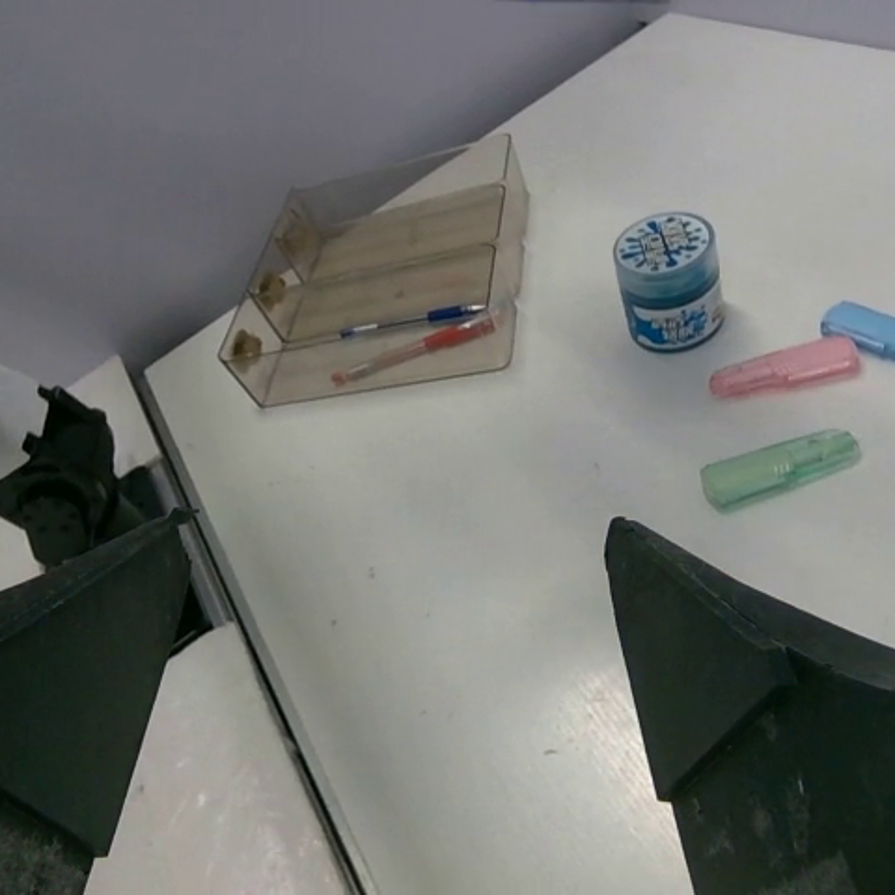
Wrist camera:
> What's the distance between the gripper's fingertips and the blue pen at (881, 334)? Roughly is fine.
roughly 0.41 metres
